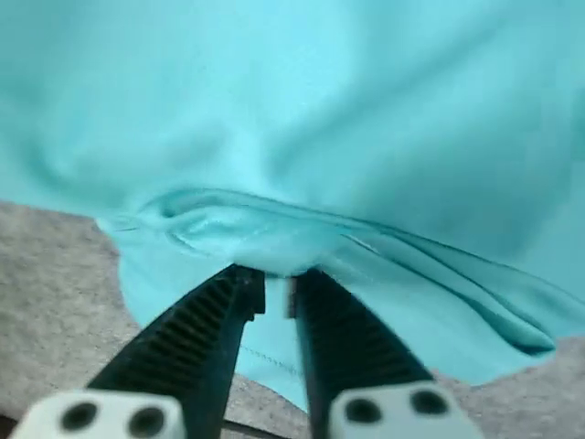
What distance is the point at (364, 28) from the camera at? I'd say 8.9 cm.
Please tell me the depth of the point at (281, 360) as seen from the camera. 16.4 cm.
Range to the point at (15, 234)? About 14.2 cm.
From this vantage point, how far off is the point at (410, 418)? The camera is 7.2 cm from the point at (410, 418).
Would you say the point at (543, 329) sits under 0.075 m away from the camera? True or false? False.
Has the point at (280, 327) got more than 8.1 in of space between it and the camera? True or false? False.
